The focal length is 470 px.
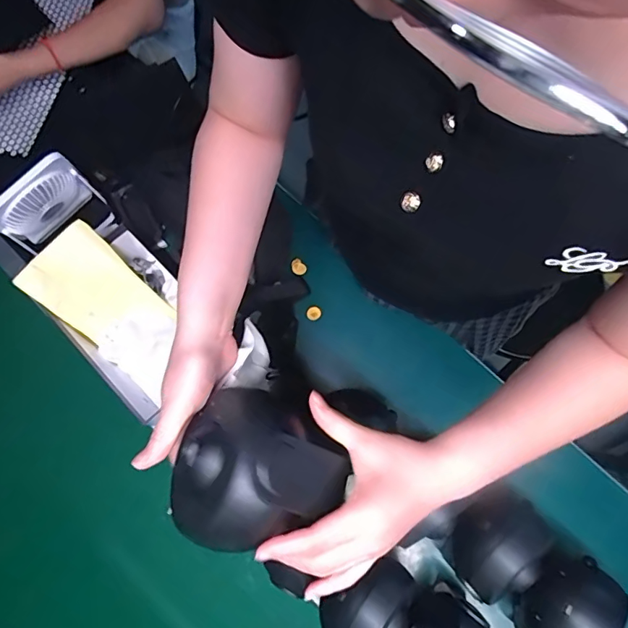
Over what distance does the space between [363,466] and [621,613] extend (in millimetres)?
382

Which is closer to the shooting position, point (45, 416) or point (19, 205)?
point (19, 205)

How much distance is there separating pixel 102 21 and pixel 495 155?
71.3 centimetres

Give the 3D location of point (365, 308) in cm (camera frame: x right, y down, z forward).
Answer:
(7.5, -0.8, 68.3)

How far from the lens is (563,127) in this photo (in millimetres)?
217

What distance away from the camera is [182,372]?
1.182ft

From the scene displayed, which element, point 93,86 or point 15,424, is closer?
point 93,86

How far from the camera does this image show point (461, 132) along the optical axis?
25.1cm

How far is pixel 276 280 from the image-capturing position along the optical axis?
0.691 metres

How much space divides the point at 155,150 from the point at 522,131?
0.616 m

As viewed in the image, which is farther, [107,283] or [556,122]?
[107,283]

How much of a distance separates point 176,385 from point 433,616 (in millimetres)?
469

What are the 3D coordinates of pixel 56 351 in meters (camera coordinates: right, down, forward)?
(-0.595, 0.088, 1.089)

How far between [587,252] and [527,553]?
384 mm

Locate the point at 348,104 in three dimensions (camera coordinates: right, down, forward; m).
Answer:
(0.020, -0.124, 0.279)

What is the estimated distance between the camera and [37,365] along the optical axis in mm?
1071

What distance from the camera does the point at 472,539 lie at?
1.726 feet

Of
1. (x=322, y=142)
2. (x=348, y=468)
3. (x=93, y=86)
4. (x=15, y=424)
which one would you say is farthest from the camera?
(x=15, y=424)

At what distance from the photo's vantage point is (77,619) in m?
0.768

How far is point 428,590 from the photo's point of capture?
0.614 m

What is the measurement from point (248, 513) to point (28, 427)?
953 millimetres

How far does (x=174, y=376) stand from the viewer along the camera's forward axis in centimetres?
36.4

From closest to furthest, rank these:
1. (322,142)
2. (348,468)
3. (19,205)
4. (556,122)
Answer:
(556,122), (322,142), (348,468), (19,205)
